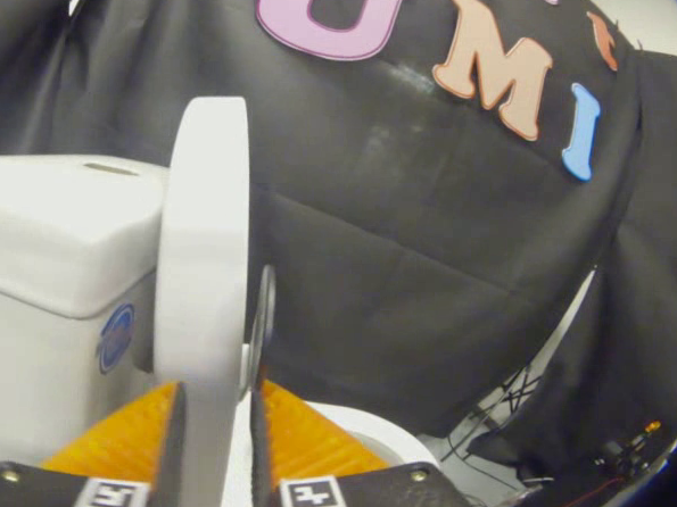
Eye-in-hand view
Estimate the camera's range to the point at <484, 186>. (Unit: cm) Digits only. 79.4
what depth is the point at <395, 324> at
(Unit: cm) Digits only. 81.5
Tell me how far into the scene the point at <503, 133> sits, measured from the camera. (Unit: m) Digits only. 0.775
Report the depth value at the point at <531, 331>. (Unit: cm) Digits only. 96.9
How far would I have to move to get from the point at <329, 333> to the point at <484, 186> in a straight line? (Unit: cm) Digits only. 50.3
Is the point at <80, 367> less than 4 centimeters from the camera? no
